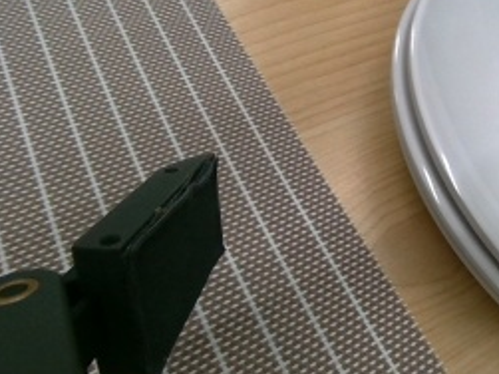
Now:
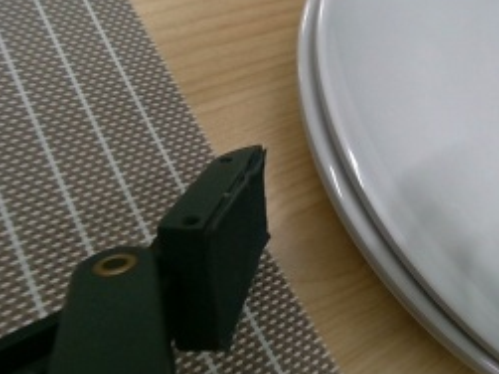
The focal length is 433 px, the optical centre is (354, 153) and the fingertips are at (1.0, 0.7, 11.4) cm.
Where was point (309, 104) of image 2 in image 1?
[408, 127]
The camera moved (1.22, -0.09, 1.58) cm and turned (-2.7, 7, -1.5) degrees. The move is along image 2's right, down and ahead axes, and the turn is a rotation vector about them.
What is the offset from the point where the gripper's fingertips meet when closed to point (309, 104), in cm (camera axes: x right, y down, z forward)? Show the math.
Same point in image 1: (408, 127)
Lens distortion: small
Without the rotation = (408, 127) rotated by (2.7, -7, 1.5) degrees = (356, 107)
Parallax in x = 356 - 309 = 47 px
Pixels from centre = 356 - 354 = 2 px
Depth = (focal length * move right - pixels from centre * move ahead) / parallax = (433 * 1.22 - 2 * 1.58) / 47 = (528.26 - 3.16) / 47 = 525.1 / 47 = 11.2 cm
Right of the camera = (x - centre x) * depth / focal length = (309 - 354) * 11.2 / 433 = -1.2 cm
Down from the camera = (y - centre y) * depth / focal length = (104 - 153) * 11.2 / 433 = -1.3 cm
Offset = (right, down, depth) - fingertips = (-1.2, -1.3, 11.2) - (1.0, 0.7, 11.4) = (-2.2, -2.0, -0.2) cm
Would the fingertips close on that exact spot? no
